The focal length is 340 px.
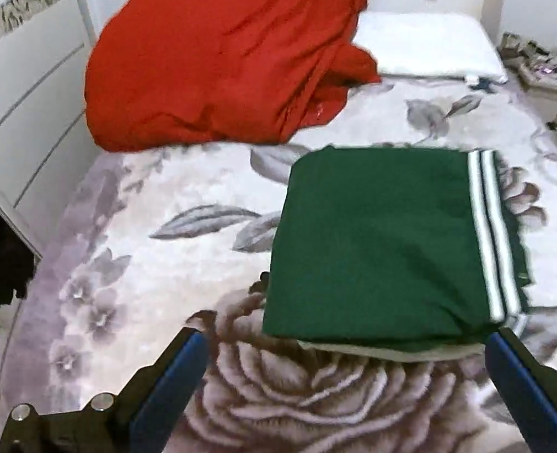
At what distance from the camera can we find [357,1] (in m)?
0.92

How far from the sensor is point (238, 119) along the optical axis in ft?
2.46

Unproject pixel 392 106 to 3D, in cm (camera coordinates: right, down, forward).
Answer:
(28.8, -31.8, 81.2)

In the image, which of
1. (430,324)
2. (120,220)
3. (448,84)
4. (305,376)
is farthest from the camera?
(448,84)

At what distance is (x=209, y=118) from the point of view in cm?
76.9

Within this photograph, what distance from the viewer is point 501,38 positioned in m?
1.01

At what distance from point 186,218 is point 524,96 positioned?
1.05m

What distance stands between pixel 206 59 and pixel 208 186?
329mm

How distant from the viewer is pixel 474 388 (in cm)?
33.8

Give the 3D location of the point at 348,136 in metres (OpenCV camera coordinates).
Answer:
(0.157, -0.210, 0.755)

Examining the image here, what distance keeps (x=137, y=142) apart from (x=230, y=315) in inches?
22.22

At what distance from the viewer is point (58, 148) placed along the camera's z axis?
1.18 metres

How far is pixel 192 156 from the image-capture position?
783 millimetres

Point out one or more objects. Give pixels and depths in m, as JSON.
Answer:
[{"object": "floral bedspread", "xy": [320, 419], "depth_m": 0.355}]

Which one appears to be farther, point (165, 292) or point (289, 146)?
point (289, 146)

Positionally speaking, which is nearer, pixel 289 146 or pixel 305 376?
pixel 305 376

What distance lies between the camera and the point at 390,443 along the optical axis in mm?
320

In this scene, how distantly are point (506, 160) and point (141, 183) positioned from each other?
33.92 inches
